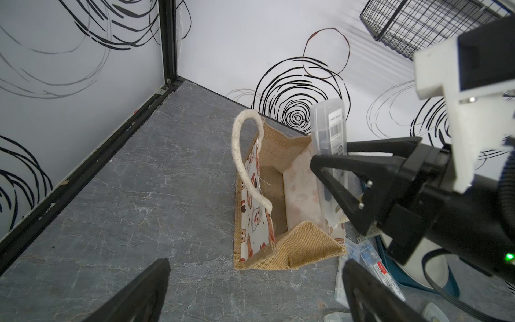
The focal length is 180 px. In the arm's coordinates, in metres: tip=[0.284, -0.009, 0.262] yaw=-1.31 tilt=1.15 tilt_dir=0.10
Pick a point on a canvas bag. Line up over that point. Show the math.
Canvas bag: pixel (272, 246)
Spot straight below the gripper: (202, 294)
Gap right in the picture ~ 0.063 m
Gap up in the picture ~ 0.040 m
Picture right, in the arm's axes = (cos(yaw), sin(yaw)) = (cos(-1.31), sin(-1.31)) = (0.258, -0.966)
Picture up, in the arm's axes = (-sin(yaw), cos(yaw)) = (0.966, 0.258)
Move = gap right * picture right + gap up * picture up = 0.063 * (0.258, -0.966) + 0.040 * (0.966, 0.258) = (0.055, -0.051) m
New position = tip + move = (0.284, -0.009) + (0.055, -0.051) = (0.339, -0.060) m
Length of the move = sqrt(0.055**2 + (-0.051)**2) = 0.075 m
Lined up before moving (within 0.02 m)? 0.075 >= 0.02, so no
